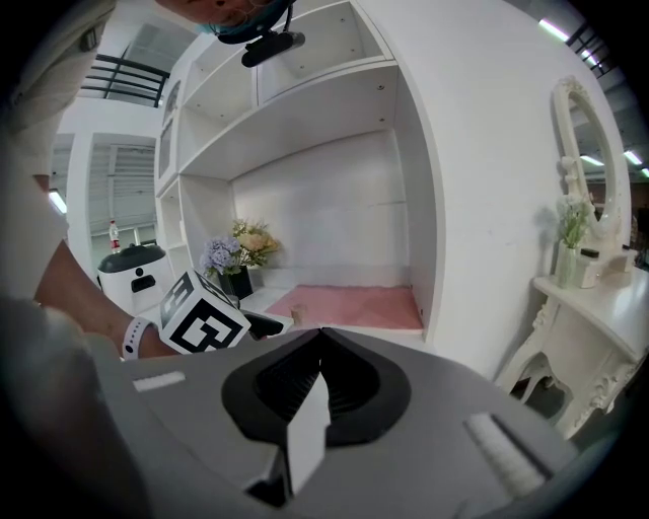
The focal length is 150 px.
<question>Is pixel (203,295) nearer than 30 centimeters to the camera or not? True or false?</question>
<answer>True</answer>
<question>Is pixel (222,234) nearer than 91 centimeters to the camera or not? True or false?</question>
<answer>True</answer>
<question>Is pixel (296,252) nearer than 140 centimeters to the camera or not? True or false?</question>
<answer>True</answer>
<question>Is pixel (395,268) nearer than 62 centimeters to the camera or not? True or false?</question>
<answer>True</answer>
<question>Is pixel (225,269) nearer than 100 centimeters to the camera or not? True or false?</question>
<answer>True</answer>
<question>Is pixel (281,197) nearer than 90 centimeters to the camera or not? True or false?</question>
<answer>True</answer>
